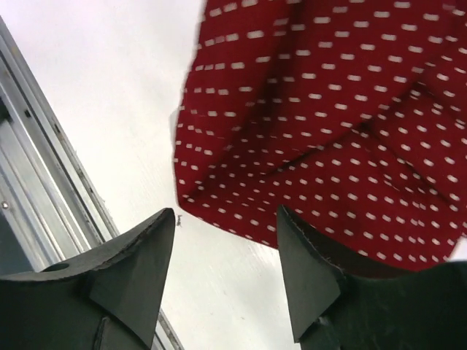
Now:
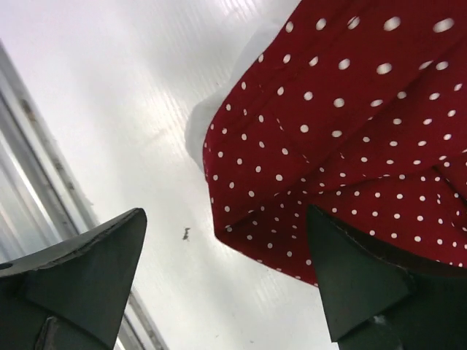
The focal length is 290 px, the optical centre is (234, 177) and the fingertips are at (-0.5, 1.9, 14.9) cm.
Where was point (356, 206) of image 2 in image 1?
[305, 176]
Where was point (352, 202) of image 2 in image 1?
[302, 172]
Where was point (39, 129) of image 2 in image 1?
[66, 146]
